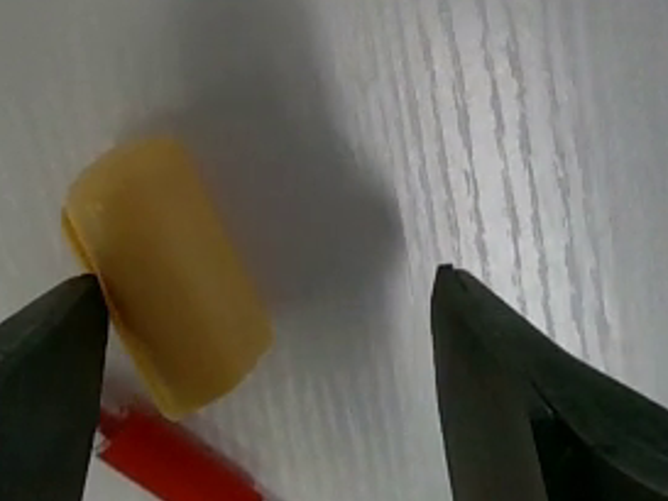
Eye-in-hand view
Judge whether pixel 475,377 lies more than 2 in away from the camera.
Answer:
Yep.
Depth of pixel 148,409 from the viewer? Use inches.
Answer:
Roughly 6.7 in.
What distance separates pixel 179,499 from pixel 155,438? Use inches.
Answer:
Roughly 0.5 in.
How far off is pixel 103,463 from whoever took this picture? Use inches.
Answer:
Roughly 6.9 in.
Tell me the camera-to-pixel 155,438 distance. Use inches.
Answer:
Roughly 6.6 in.
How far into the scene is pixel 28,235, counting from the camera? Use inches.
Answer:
Roughly 6.3 in.
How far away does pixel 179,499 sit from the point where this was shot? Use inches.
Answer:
Roughly 6.7 in.
